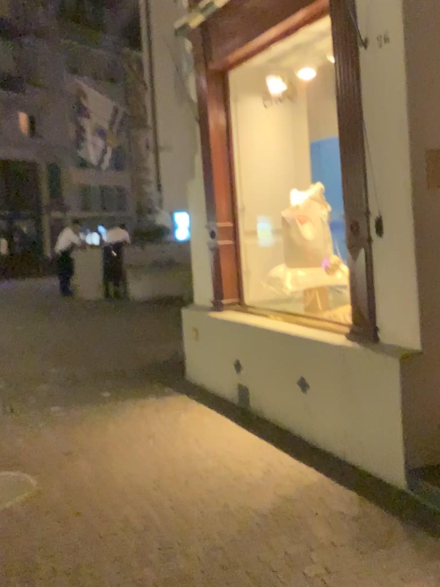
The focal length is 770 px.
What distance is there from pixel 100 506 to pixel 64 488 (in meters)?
0.44

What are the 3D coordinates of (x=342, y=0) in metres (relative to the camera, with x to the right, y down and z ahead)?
(0.70, -1.66, 4.31)

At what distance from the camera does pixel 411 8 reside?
12.6 feet

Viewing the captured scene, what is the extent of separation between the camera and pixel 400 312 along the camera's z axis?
4.03 metres

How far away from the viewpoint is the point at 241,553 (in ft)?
11.6

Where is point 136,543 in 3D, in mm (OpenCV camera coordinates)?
(-394, 1183, 3754)

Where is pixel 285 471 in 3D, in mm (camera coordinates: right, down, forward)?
(381, 1033, 4569)

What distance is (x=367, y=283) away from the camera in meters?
4.45

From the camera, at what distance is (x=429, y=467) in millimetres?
4007

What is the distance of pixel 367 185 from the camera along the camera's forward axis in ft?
14.3

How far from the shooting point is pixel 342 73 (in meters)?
4.34

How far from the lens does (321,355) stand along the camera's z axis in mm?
4835

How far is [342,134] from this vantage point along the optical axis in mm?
4442
